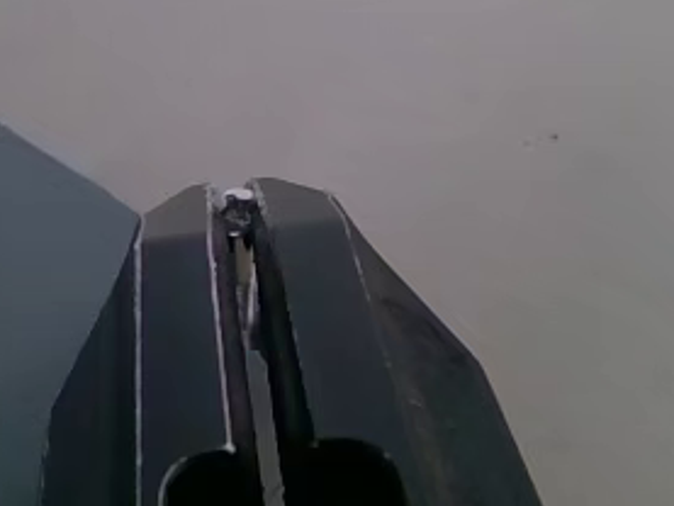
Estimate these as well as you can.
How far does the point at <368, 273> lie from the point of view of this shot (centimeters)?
7.8 centimetres.

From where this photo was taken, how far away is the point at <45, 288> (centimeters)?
11.5 centimetres.

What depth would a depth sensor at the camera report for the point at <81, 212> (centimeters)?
12.3 centimetres.

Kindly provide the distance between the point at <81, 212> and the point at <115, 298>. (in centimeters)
4.4 centimetres.

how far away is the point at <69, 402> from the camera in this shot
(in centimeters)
7.3 centimetres.

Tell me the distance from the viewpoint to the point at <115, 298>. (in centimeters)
8.3 centimetres.

